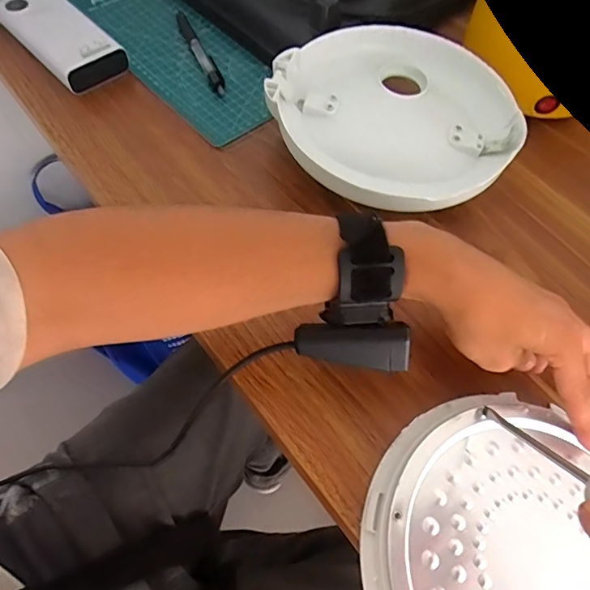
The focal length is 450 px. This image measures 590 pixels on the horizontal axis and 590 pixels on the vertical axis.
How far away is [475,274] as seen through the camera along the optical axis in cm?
24.2

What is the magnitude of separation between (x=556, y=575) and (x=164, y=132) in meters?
0.452

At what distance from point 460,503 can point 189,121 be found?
15.30 inches

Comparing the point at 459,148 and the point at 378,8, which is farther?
the point at 378,8

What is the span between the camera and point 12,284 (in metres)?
0.200

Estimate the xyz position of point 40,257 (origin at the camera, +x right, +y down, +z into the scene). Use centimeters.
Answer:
(-12.3, -1.8, 21.8)

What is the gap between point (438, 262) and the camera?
0.236 metres

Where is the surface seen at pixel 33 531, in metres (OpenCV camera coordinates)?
(-0.232, 0.210, 0.399)

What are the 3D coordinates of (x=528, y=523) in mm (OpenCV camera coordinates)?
(144, 140, 277)

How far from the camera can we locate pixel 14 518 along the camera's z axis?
40.1 centimetres

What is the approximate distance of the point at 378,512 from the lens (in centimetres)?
27.5

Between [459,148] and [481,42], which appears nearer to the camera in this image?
[459,148]

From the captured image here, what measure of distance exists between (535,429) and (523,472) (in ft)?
0.095

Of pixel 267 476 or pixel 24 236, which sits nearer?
pixel 24 236

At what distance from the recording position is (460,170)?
0.394 meters

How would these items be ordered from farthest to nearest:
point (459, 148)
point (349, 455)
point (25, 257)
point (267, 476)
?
point (267, 476) → point (459, 148) → point (349, 455) → point (25, 257)

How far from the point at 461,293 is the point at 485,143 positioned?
0.215 metres

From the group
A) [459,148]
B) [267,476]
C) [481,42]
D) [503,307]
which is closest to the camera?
[503,307]

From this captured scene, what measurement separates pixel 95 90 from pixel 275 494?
0.804 meters

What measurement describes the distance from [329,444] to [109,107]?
383 millimetres

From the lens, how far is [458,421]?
0.296m

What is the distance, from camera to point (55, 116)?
424 millimetres

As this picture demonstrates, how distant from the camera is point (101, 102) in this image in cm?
45.1
